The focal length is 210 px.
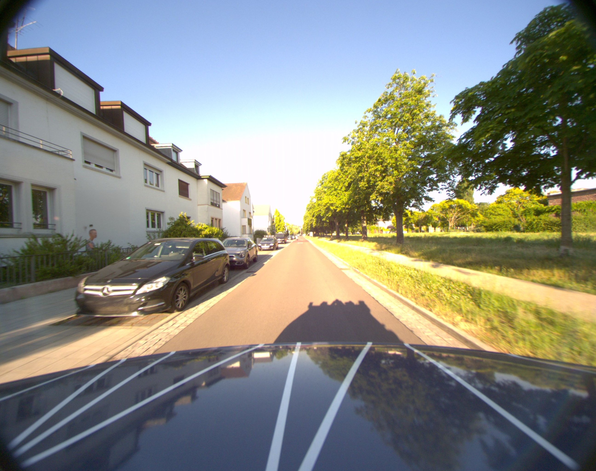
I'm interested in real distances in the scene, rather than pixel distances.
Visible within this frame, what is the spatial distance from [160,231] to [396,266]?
15.7 meters

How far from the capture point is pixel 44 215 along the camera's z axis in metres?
7.81

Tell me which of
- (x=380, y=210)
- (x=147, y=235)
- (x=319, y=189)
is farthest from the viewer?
(x=319, y=189)

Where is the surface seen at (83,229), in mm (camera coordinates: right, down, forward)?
(-10054, -383, 9775)

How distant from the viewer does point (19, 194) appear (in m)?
6.85

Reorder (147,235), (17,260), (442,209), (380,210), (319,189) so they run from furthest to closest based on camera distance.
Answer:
(442,209) > (319,189) > (380,210) > (147,235) > (17,260)

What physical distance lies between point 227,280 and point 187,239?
8251mm

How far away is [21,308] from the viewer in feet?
16.3

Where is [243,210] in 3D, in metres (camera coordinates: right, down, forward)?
(-9.79, -4.74, 36.84)

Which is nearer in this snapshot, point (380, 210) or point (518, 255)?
point (518, 255)

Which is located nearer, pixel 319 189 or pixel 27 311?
pixel 27 311

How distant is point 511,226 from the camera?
31374mm

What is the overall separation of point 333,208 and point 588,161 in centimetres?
2476

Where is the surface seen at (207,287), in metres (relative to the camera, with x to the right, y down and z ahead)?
(-2.66, 1.44, 6.11)

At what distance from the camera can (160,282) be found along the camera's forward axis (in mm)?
4166

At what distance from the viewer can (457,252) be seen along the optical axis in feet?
34.9

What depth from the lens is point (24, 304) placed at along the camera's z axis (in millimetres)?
5315

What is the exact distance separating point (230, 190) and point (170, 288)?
36322 millimetres

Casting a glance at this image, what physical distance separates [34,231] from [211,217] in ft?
45.1

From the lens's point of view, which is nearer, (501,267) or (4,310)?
(4,310)

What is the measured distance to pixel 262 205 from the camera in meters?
67.5

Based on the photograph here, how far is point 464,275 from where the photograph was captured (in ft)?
22.5

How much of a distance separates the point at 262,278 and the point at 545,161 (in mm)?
11130
